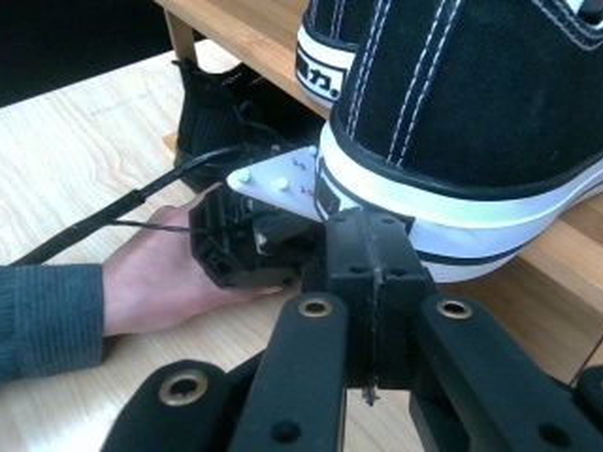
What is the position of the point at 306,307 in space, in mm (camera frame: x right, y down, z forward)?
(1, 15, 75)

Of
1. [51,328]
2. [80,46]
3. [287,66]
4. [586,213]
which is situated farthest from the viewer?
[80,46]

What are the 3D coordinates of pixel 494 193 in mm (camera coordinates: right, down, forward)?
(64, -11, 132)

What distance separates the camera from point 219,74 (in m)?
0.382

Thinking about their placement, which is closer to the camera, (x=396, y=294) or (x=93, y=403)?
(x=396, y=294)

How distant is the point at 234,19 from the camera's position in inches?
10.23

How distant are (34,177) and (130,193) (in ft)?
0.820

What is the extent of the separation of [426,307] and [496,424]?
0.027m

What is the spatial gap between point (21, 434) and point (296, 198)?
0.248 meters

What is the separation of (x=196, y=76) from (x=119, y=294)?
0.593 ft

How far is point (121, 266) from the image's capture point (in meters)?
0.273

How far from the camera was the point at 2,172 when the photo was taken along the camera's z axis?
17.40 inches

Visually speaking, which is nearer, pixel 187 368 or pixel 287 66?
pixel 187 368

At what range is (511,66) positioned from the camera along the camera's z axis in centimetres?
11.4

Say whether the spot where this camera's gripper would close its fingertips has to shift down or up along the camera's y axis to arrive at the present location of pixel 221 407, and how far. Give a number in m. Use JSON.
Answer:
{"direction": "down", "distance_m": 0.018}

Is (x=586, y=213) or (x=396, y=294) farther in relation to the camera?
(x=586, y=213)

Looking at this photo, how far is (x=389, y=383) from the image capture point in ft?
0.273

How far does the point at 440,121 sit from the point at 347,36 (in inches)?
2.67

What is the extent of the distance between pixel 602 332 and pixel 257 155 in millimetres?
312

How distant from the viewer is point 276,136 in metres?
0.289

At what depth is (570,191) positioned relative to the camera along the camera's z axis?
13.9 cm

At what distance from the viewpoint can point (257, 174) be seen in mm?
212

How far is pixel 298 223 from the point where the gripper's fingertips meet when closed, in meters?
0.143

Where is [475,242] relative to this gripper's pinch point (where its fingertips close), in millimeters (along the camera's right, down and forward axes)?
(46, -1, 25)

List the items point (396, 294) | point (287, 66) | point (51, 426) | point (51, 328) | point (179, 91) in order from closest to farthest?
point (396, 294), point (287, 66), point (51, 328), point (51, 426), point (179, 91)

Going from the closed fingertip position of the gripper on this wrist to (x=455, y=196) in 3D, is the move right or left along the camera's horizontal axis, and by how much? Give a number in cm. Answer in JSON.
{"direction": "right", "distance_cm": 3.6}

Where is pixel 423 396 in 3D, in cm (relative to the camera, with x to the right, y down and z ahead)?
(2.3, 3.2, 7.6)
